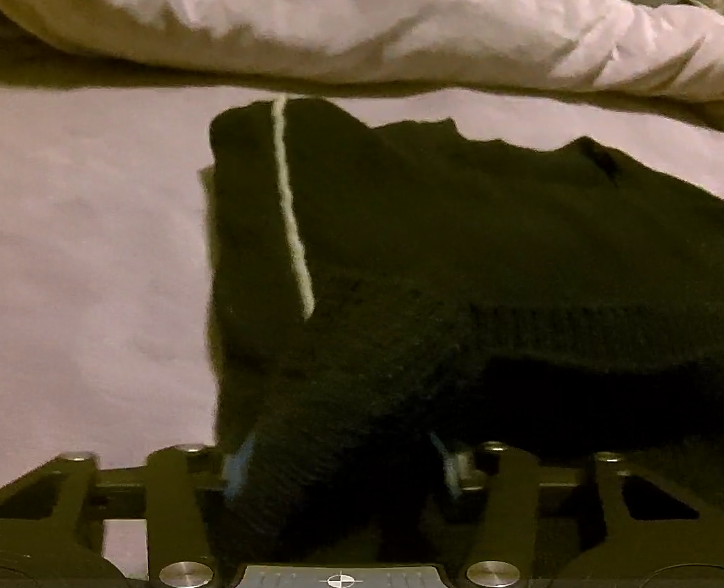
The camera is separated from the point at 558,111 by 51.2 cm.
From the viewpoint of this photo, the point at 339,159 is 26.5 cm away.
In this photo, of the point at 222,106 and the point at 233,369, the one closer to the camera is the point at 233,369.
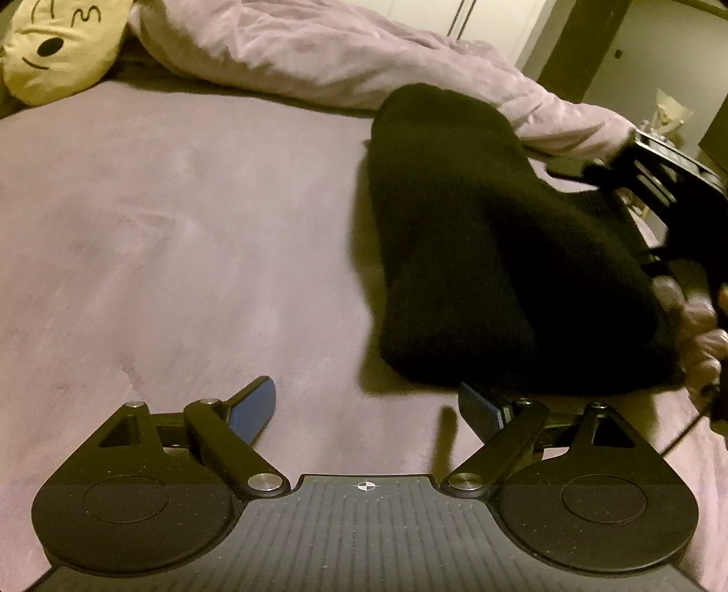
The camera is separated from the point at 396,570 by 4.0 cm.
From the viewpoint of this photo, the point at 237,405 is 10.5 cm away.
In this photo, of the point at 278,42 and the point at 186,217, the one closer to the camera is the point at 186,217.
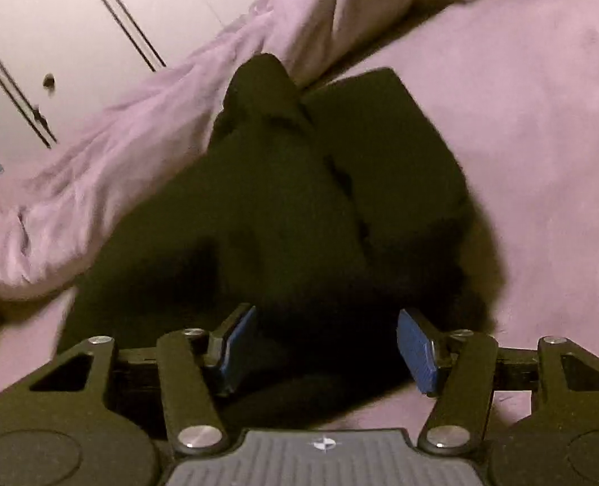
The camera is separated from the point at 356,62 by 55.7 cm.
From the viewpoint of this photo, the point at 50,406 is 5.9 cm away.
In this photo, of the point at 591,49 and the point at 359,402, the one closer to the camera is the point at 359,402.
